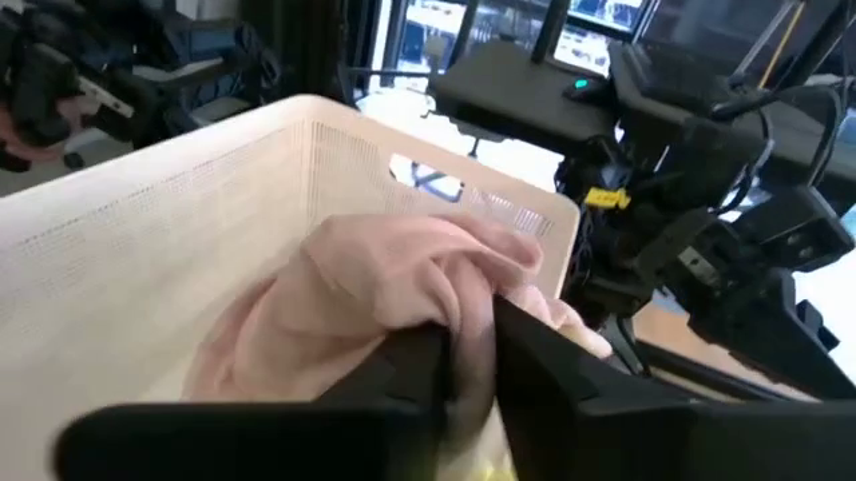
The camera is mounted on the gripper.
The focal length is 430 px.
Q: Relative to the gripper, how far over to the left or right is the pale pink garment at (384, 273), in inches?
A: 0.8 left
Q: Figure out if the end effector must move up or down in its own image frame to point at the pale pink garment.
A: up
